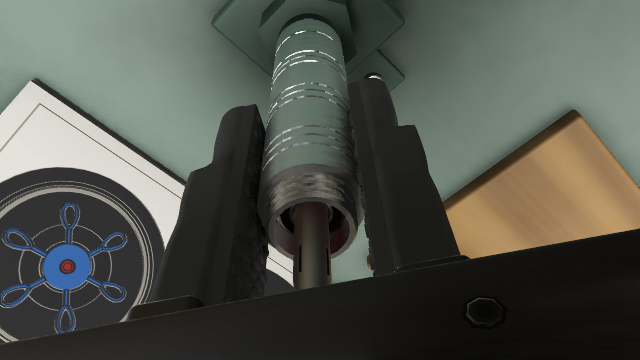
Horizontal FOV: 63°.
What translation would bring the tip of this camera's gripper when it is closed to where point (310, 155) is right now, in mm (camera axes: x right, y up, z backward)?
(1, -11, 35)

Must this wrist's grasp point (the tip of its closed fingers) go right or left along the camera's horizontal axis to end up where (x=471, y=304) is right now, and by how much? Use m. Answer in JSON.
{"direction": "right", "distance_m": 0.020}

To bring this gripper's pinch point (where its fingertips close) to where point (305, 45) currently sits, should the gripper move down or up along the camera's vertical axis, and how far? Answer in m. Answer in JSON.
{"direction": "up", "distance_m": 0.027}

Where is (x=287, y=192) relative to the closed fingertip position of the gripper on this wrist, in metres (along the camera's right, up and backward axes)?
(-0.004, -0.019, 0.040)

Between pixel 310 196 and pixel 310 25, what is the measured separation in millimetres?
96

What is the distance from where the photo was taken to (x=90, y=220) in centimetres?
24.3

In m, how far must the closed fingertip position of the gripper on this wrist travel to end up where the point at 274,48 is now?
0.07

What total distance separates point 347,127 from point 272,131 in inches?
0.76

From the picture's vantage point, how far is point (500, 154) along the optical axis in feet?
0.91

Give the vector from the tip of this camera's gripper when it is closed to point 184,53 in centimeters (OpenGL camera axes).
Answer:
(-5.9, 4.1, -8.8)

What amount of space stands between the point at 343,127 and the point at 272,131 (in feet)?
0.06

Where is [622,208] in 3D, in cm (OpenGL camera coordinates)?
(16.5, -1.6, -28.6)

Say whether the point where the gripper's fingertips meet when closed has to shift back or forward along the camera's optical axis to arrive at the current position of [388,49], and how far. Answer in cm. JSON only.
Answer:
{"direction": "forward", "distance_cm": 8.9}

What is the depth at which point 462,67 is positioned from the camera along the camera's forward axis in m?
0.25

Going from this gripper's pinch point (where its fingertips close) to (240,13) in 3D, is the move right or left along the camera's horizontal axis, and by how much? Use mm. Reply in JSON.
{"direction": "left", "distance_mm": 30}

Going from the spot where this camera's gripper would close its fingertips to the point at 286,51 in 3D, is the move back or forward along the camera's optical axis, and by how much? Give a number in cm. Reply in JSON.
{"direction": "forward", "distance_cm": 2.1}

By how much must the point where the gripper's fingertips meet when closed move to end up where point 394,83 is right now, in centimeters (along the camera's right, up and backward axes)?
(3.8, 2.9, -9.5)

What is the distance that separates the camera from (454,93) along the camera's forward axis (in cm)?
25.5

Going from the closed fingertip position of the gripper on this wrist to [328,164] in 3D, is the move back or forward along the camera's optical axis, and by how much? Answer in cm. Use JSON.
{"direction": "back", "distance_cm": 3.7}

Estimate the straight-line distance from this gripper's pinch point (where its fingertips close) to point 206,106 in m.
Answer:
0.12
